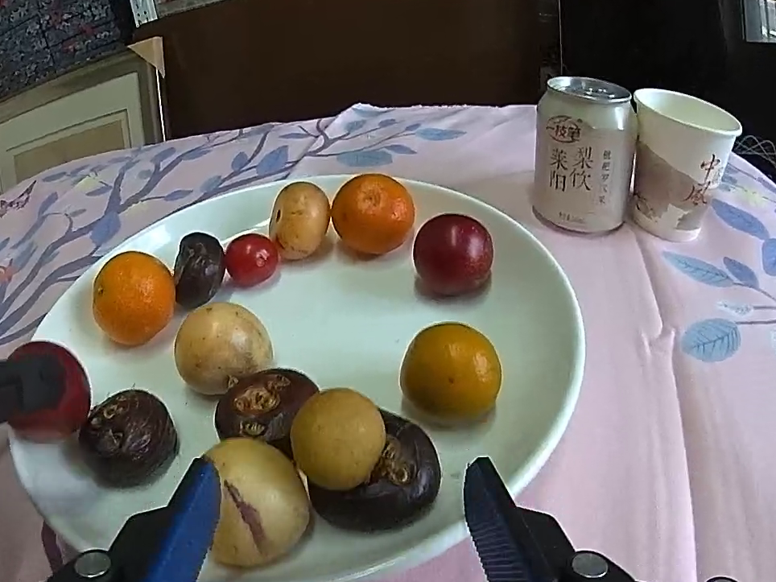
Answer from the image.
Input: If you cropped rows off the top of the photo one at a time, which of the drink can near (584, 154) or the red fruit near (451, 249) would disappear first?
A: the drink can
B: the red fruit
Output: A
Input: From the camera's view, can you rule out the paper cup near (687, 136) being to the right of the red fruit near (451, 249)?
A: yes
B: no
Output: B
Input: If someone accidentally deleted half the image and the paper cup near (687, 136) vanished, which half went, left or right?
A: right
B: left
Output: A
Input: Seen from the camera, is the motion right or left when the hand shifts sideways from where the red fruit near (451, 249) is to where the drink can near (584, 154) is?
A: left
B: right
Output: B
